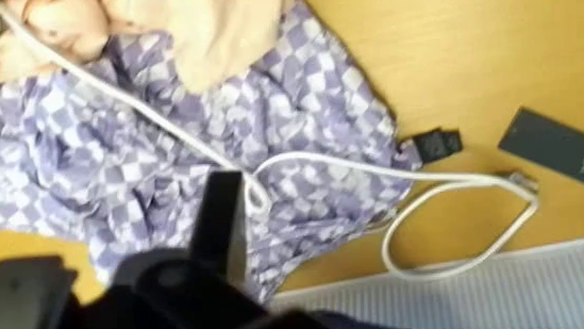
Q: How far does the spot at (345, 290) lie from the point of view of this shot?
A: 673 mm
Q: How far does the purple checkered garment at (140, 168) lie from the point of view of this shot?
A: 577 mm
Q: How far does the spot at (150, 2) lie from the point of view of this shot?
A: 518 mm
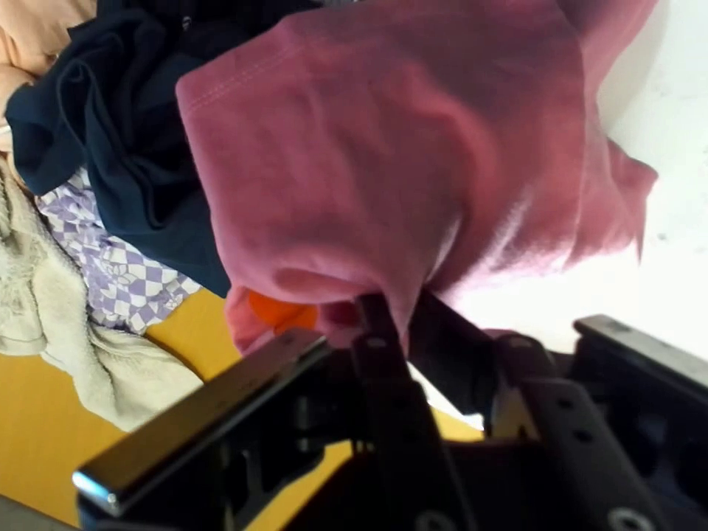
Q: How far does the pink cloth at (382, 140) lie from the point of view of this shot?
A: 163 mm
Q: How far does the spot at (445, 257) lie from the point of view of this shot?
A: 167 mm
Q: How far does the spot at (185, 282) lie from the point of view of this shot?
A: 493 mm
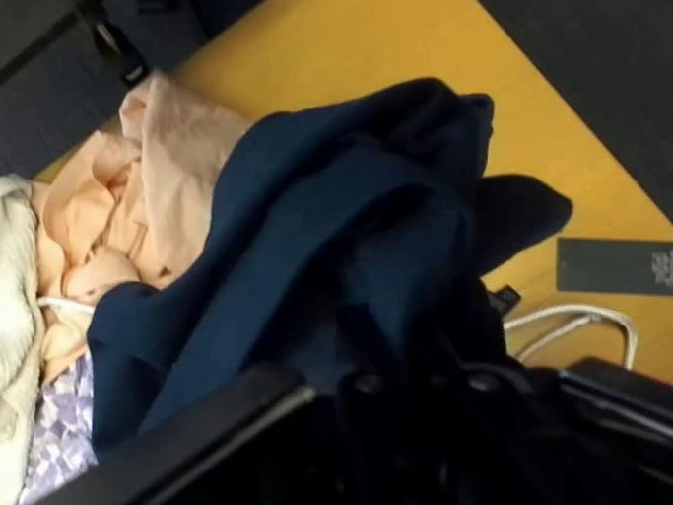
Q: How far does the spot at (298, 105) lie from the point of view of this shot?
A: 573 mm
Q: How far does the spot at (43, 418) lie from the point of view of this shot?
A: 505 mm
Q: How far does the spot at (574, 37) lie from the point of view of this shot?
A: 1359 mm
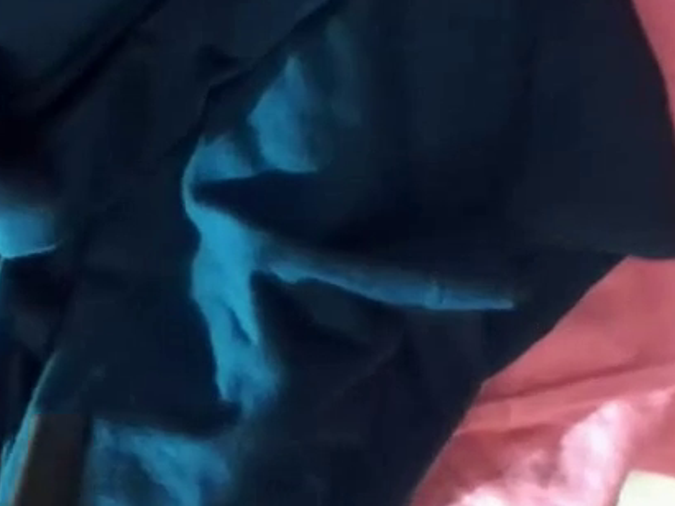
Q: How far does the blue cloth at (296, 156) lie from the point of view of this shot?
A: 283 mm
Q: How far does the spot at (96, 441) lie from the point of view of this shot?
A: 287 mm
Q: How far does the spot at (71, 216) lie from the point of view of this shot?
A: 298 mm
